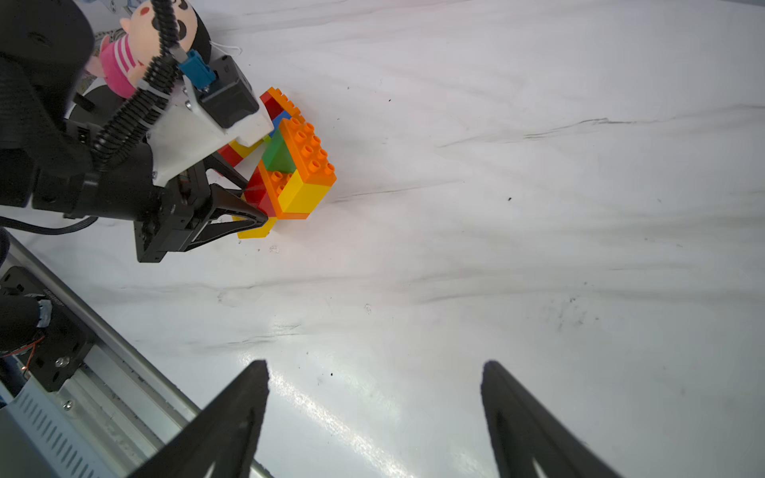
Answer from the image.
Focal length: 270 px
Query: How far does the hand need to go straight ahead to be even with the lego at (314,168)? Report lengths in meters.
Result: The lego at (314,168): 0.157 meters.
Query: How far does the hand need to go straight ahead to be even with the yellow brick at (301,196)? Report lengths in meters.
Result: The yellow brick at (301,196): 0.161 meters.
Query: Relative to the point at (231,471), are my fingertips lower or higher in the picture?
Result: The fingertips are higher in the picture.
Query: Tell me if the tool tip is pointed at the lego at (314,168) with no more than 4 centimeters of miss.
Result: No.
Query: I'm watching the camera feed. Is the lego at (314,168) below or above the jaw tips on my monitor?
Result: In the image, the lego at (314,168) is above the jaw tips.
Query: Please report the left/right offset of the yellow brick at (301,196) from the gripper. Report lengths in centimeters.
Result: Something like 6.6 centimeters to the left.
